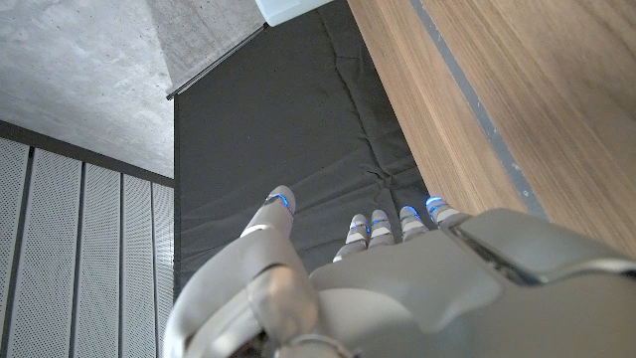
The nearer to the camera, of the point at (116, 344) and the point at (176, 267), is the point at (176, 267).
The nearer to the camera, of the point at (73, 155) and the point at (157, 53), is the point at (157, 53).
The nearer to the camera, of the point at (395, 170) and the point at (209, 126), is the point at (395, 170).
The point at (72, 289) lies at roughly 1.07 metres from the camera.
The Euclidean distance from the point at (395, 170) to the point at (72, 289) measures 1.56 metres.
